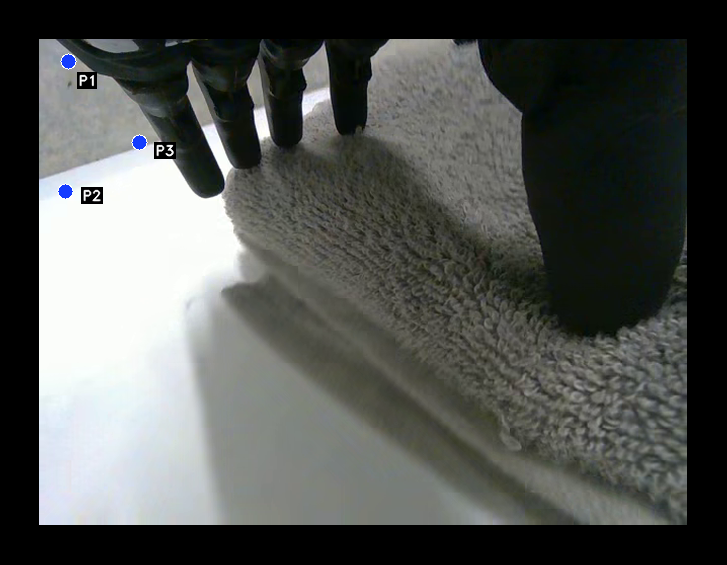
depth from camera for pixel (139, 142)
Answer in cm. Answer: Maybe 59.4 centimeters.
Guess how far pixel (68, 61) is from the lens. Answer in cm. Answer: It's 52.2 centimeters away.
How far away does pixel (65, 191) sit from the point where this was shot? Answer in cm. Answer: Close to 51.6 centimeters.
